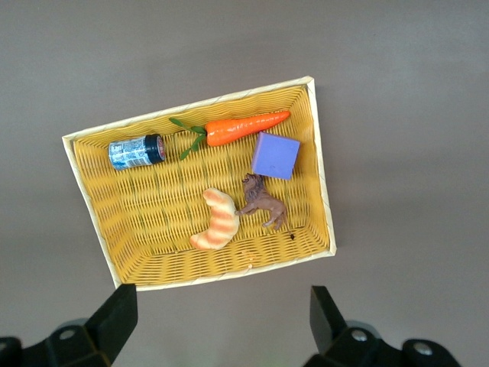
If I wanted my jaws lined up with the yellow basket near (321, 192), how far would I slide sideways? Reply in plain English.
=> From here, 5.2 inches right.
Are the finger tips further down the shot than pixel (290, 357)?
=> No.
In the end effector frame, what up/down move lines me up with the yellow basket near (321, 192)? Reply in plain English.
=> Shift 0.5 inches up to line up.
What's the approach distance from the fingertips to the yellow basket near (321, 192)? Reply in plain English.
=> Looks like 12.0 inches.
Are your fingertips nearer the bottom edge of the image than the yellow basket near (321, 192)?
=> Yes.
